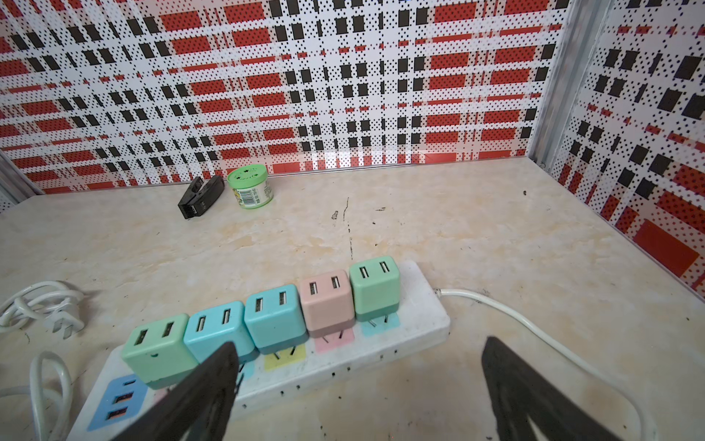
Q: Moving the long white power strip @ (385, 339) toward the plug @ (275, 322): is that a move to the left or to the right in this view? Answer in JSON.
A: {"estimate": "left"}
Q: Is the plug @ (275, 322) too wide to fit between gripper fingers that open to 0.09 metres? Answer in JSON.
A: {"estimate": false}
